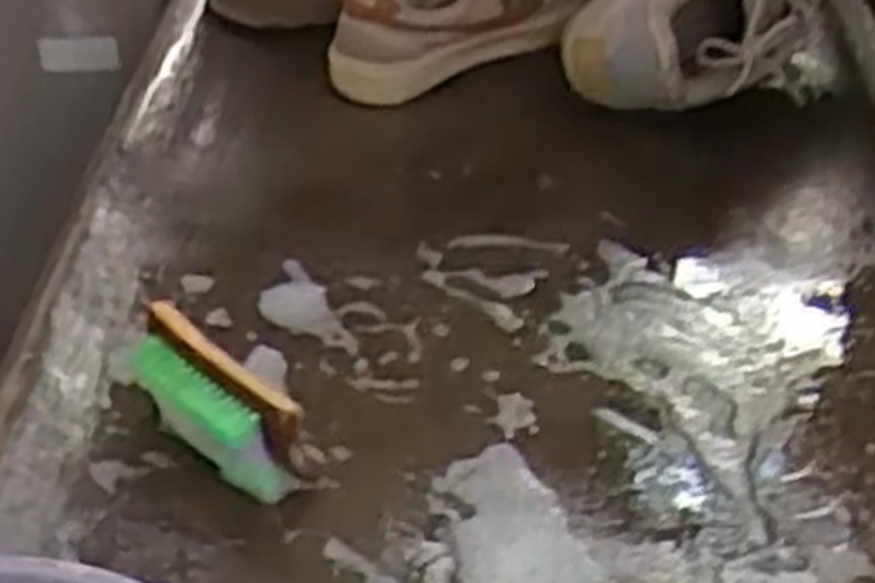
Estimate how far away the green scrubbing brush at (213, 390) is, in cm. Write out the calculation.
Edges: (129, 348), (299, 484)
True span across the line of sight ≈ 10.8 cm
Span in pixels = √((299 − 129)² + (484 − 348)²) = 218 px
Focal length ≈ 1380 px
Distance from the camera = focal length × true span ÷ span in pixels = 1380 × 10.8 ÷ 218 = 68.4 cm
